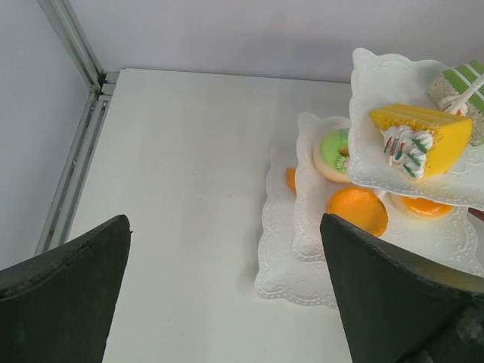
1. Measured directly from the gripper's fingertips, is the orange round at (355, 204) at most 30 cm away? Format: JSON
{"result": true}
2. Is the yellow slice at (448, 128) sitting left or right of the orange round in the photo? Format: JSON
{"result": "right"}
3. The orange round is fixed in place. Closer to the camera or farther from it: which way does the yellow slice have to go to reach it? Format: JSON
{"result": "farther"}
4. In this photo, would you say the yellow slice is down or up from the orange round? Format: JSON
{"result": "up"}
